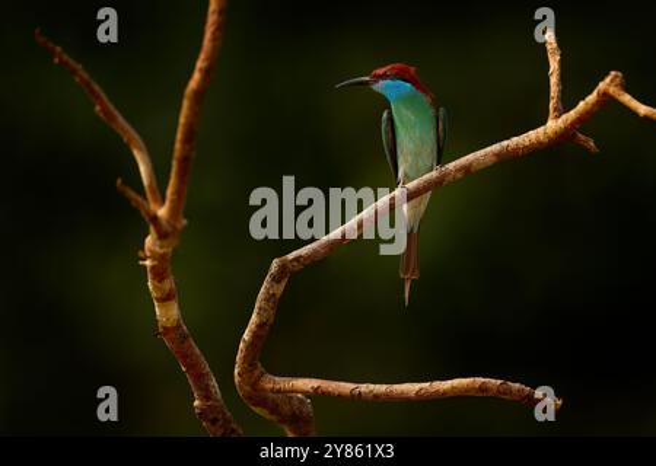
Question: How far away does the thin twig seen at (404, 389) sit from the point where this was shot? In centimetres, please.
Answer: The thin twig seen at (404, 389) sits about 115.7 centimetres away.

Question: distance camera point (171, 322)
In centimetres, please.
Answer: That's 113.3 centimetres.

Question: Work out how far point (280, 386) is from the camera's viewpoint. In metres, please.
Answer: It's roughly 1.186 metres from the lens.

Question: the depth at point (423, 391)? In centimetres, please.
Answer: Maybe 115.2 centimetres.

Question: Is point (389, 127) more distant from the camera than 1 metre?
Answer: Yes

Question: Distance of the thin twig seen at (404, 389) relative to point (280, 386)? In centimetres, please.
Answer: 9.8 centimetres

